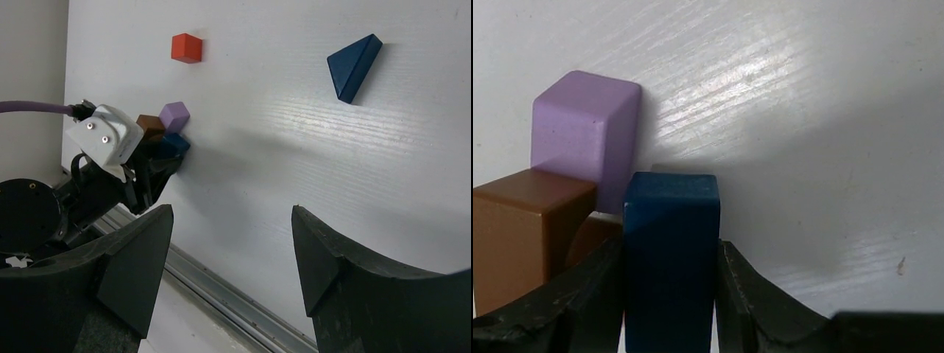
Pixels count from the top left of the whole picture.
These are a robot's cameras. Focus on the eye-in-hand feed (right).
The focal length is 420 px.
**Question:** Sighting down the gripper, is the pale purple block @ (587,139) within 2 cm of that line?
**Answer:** no

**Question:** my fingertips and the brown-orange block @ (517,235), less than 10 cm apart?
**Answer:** yes

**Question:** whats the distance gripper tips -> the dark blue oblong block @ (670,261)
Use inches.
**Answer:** Distance is 0.6 in.

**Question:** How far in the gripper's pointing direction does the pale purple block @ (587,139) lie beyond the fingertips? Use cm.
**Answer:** 2.2 cm more.

